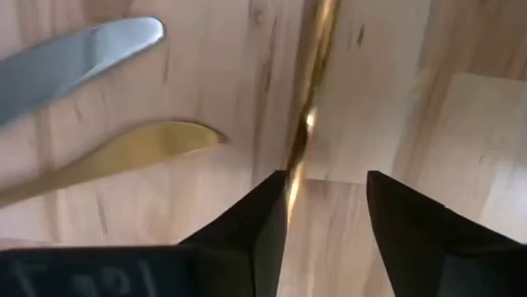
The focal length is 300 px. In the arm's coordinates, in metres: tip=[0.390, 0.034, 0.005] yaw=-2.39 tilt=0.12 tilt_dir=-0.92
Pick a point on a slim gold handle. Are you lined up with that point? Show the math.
Slim gold handle: at (311, 102)
Going straight down, the gripper lands at: (329, 169)
Gap right in the image ~ -0.007 m
Gap up in the image ~ 0.027 m
Image right, in the arm's axes = (cos(yaw), sin(yaw)) = (cos(-2.39), sin(-2.39)) = (-0.731, -0.683)
Image up, in the arm's axes = (-sin(yaw), cos(yaw)) = (0.683, -0.731)
Move = gap right * image right + gap up * image up = -0.007 * (-0.731, -0.683) + 0.027 * (0.683, -0.731) = (0.024, -0.015) m
New position = tip + move = (0.390, 0.034) + (0.024, -0.015) = (0.414, 0.019) m
Distance to move = sqrt(0.024**2 + (-0.015)**2) = 0.028 m
Lined up (within 0.02 m)? 0.028 >= 0.02, so no
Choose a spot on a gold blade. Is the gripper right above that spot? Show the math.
Gold blade: at (130, 152)
Going straight down, the gripper lands at: (329, 169)
Gap right in the image ~ -0.076 m
Gap up in the image ~ 0.008 m
Image right, in the arm's axes = (cos(yaw), sin(yaw)) = (cos(-2.39), sin(-2.39)) = (-0.731, -0.683)
Image up, in the arm's axes = (-sin(yaw), cos(yaw)) = (0.683, -0.731)
Move = gap right * image right + gap up * image up = -0.076 * (-0.731, -0.683) + 0.008 * (0.683, -0.731) = (0.061, 0.046) m
New position = tip + move = (0.390, 0.034) + (0.061, 0.046) = (0.451, 0.080) m
Distance to move = sqrt(0.061**2 + 0.046**2) = 0.076 m
Lined up (within 0.02 m)? 0.076 >= 0.02, so no
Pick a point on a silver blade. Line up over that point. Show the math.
Silver blade: at (75, 56)
Going straight down, the gripper lands at: (329, 169)
Gap right in the image ~ -0.089 m
Gap up in the image ~ 0.044 m
Image right, in the arm's axes = (cos(yaw), sin(yaw)) = (cos(-2.39), sin(-2.39)) = (-0.731, -0.683)
Image up, in the arm's axes = (-sin(yaw), cos(yaw)) = (0.683, -0.731)
Move = gap right * image right + gap up * image up = -0.089 * (-0.731, -0.683) + 0.044 * (0.683, -0.731) = (0.095, 0.029) m
New position = tip + move = (0.390, 0.034) + (0.095, 0.029) = (0.485, 0.063) m
Distance to move = sqrt(0.095**2 + 0.029**2) = 0.099 m
Already lined up (within 0.02 m)? 0.099 >= 0.02, so no
